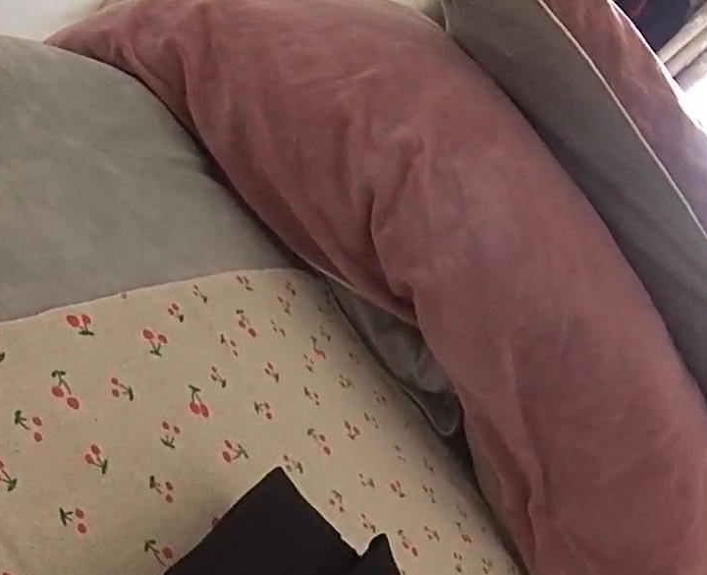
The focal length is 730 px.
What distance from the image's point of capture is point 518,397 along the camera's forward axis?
0.485 m

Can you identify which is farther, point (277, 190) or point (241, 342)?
point (277, 190)

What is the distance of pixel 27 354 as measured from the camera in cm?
27.6

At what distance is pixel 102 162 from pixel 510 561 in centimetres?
39.1

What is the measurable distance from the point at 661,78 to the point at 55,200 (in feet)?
1.550

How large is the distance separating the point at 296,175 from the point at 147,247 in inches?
6.12

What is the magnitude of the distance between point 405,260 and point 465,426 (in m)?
0.147

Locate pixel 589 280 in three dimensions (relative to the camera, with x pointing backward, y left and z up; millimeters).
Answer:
(-509, -168, 10)

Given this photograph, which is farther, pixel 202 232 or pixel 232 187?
pixel 232 187

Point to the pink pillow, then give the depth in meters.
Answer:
(393, 174), 0.509 meters

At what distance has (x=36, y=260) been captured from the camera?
1.043 feet

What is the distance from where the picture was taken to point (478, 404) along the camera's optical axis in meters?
0.499

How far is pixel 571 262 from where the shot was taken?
509 mm

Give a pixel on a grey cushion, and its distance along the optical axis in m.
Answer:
(638,105), 0.549 m

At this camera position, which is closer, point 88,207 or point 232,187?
point 88,207

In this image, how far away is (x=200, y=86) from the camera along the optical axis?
541 mm

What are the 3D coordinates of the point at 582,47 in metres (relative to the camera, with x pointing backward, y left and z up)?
(-0.559, -0.185, 0.202)

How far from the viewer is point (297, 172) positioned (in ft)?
1.708

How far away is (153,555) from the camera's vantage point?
0.260 metres
